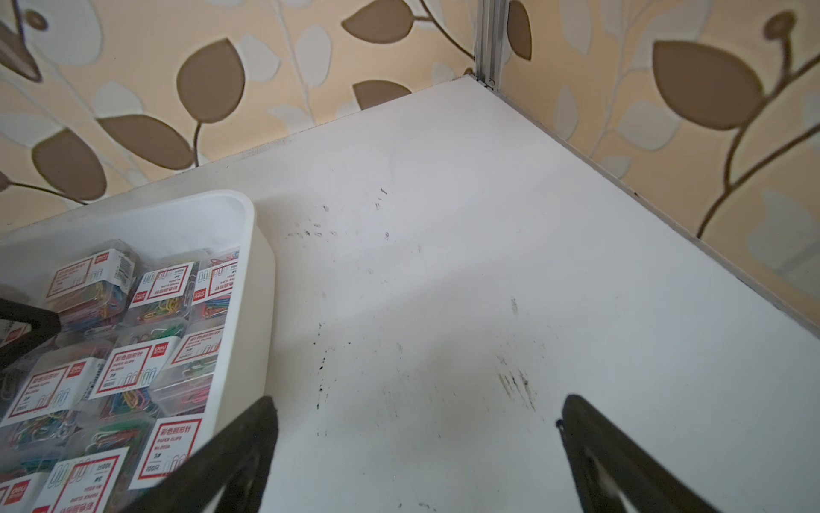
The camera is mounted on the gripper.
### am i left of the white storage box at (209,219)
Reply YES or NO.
NO

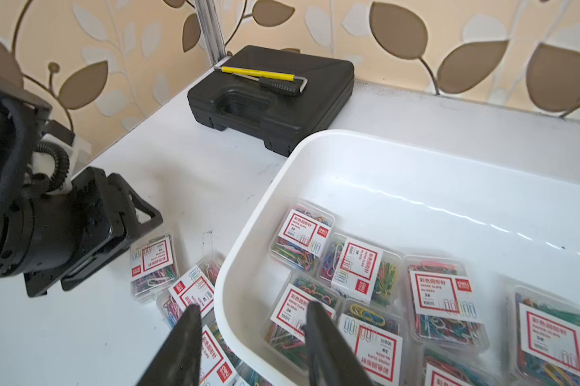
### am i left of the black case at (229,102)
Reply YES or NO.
NO

